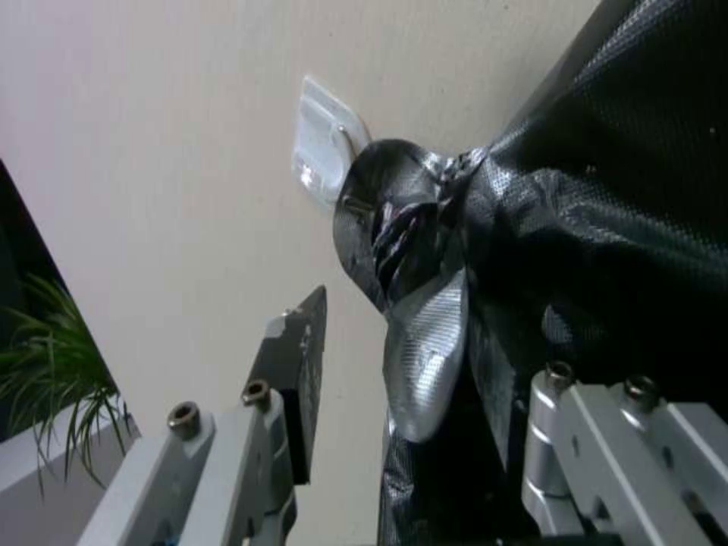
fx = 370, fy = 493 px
Need to know how much deeper the point at <346, 522> is than the hook at <322, 145>. (Unit: cm)
If it isn't there, say "n/a". Around 7.8 centimetres
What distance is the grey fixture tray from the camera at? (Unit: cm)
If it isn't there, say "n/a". n/a
Say the depth of the point at <28, 101>. (Unit: cm) Around 54.7 centimetres
